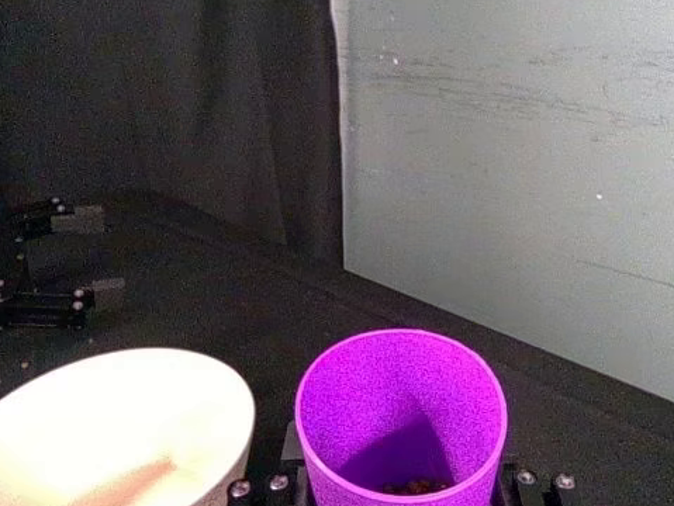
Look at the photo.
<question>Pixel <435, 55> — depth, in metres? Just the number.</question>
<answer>0.762</answer>
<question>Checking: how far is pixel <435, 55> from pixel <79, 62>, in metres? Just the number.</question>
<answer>0.489</answer>
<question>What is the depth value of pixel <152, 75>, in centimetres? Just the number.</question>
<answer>80.4</answer>
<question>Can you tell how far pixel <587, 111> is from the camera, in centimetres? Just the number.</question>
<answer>64.5</answer>
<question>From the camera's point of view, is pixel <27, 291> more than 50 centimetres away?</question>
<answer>nope</answer>
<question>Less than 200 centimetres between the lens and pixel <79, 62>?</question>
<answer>yep</answer>
